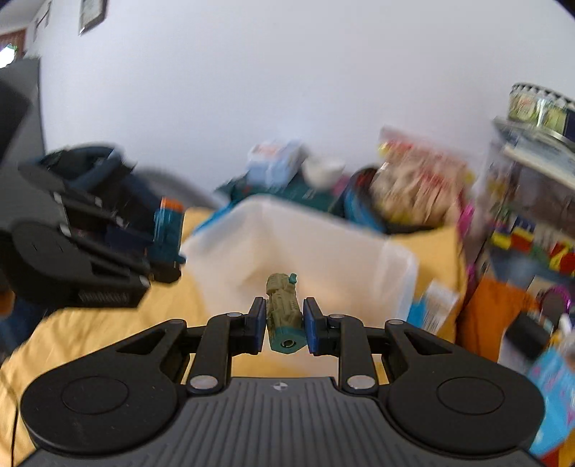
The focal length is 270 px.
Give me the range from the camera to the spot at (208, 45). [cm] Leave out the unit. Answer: 66.9
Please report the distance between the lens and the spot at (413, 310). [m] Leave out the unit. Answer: 0.297
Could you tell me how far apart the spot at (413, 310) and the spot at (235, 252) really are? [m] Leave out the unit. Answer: 0.276
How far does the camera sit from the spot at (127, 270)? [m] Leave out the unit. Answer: 0.129
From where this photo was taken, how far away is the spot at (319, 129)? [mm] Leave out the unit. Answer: 690
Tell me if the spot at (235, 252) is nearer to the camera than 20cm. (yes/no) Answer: No
